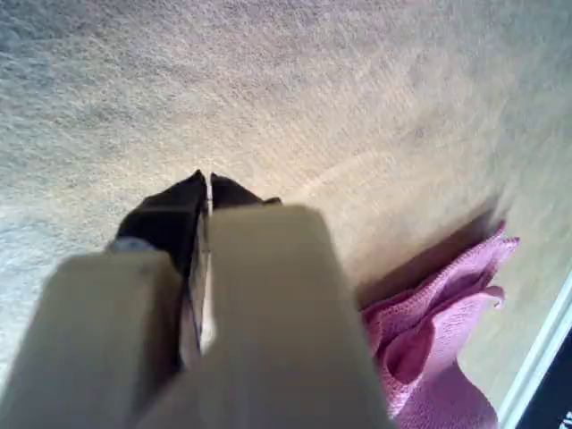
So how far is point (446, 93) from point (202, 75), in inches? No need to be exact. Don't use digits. four inches
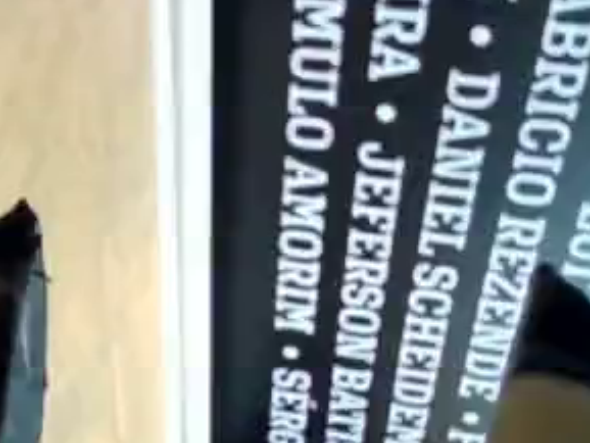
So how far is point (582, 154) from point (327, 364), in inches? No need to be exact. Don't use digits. ten inches
